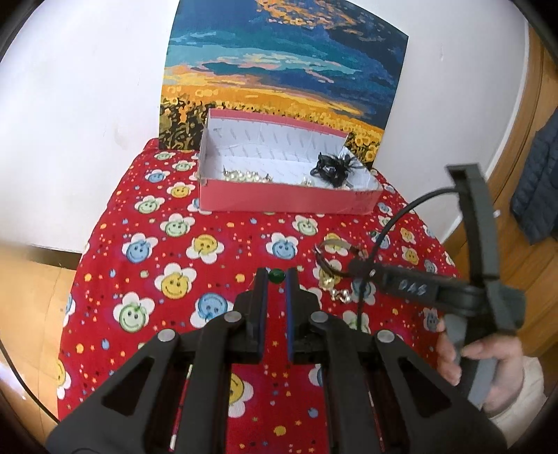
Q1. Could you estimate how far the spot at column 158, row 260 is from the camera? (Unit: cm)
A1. Around 19.2 cm.

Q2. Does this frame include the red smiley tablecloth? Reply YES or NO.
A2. YES.

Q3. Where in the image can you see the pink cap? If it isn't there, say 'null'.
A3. null

